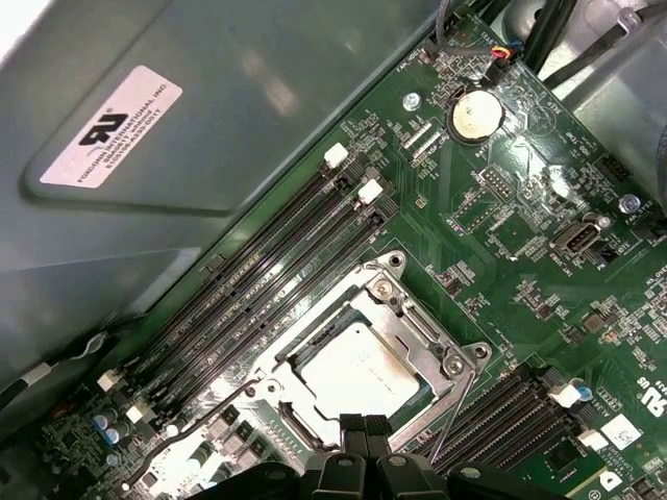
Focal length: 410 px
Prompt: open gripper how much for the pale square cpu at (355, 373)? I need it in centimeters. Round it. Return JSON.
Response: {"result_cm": 4}

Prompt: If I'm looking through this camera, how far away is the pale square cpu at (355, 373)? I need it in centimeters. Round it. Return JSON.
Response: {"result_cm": 18}

